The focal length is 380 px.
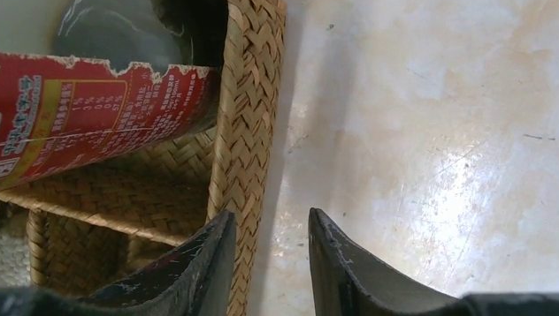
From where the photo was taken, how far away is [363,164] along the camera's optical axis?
0.187m

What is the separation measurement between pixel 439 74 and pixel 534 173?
0.062 meters

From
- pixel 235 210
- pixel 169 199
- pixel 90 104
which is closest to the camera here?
pixel 90 104

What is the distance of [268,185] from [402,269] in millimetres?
80

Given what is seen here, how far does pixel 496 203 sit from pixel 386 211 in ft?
0.163

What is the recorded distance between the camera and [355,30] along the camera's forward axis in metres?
0.176

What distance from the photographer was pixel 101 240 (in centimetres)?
21.1

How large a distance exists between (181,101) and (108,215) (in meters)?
0.066

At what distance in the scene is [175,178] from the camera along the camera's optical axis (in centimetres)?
21.1

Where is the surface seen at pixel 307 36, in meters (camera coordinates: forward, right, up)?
(0.182, 0.013, 0.057)

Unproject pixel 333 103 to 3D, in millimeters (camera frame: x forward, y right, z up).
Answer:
(185, 26, 26)

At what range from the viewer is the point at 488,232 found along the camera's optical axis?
0.179 meters

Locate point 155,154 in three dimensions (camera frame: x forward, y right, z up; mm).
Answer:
(211, -69, 2)

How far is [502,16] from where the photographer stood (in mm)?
161

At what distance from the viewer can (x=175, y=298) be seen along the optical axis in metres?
0.068

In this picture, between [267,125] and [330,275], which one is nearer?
[330,275]

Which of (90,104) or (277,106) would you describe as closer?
(90,104)

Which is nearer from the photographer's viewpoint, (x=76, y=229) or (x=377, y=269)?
(x=377, y=269)

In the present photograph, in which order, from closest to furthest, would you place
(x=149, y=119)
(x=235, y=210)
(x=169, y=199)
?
(x=149, y=119) < (x=235, y=210) < (x=169, y=199)

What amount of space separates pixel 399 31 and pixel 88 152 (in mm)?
139

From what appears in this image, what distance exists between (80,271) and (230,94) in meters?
0.138

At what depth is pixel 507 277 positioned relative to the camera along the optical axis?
0.181 metres

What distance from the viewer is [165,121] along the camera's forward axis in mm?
119
